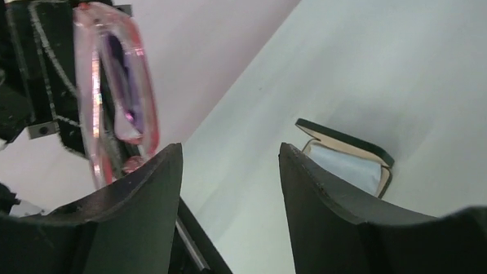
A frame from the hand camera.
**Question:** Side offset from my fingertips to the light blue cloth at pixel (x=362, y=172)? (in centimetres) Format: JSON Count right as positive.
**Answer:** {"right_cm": 21.2}

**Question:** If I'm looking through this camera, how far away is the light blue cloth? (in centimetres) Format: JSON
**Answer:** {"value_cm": 51.6}

